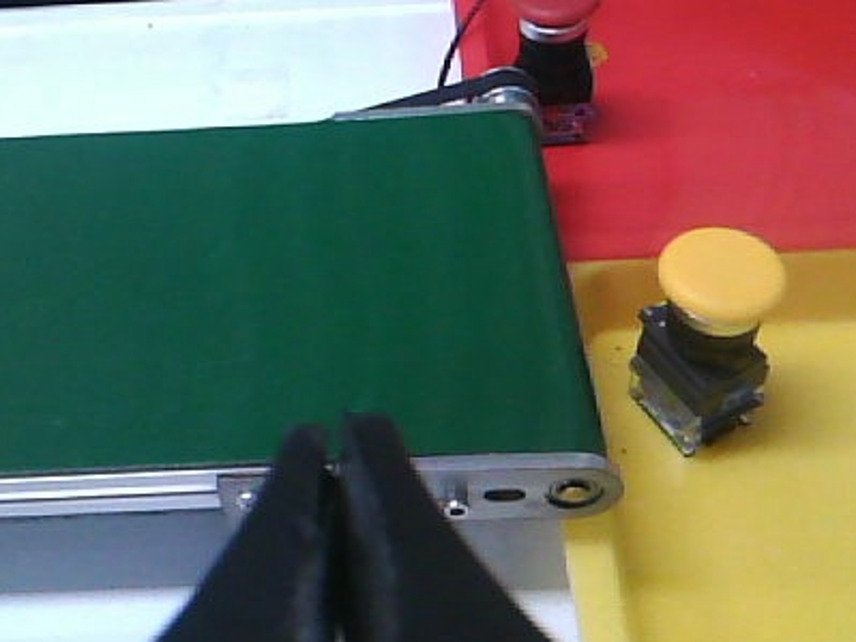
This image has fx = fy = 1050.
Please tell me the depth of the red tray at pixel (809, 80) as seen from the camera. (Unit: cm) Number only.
50.3

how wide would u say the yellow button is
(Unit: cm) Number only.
3.5

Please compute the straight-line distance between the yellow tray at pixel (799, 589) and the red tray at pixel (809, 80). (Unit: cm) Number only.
26.2

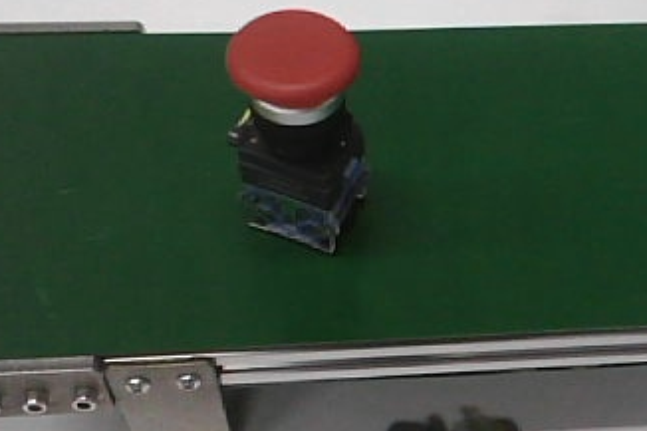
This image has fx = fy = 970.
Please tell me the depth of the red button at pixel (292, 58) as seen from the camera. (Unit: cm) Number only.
28.4

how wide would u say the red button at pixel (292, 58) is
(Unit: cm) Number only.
3.8

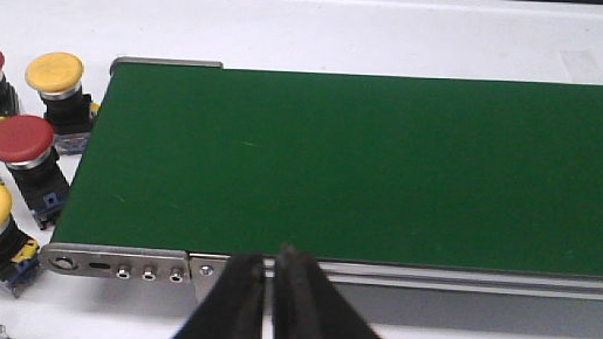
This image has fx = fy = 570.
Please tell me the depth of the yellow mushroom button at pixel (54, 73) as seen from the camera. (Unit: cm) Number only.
38.8

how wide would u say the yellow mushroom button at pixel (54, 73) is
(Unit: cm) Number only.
3.7

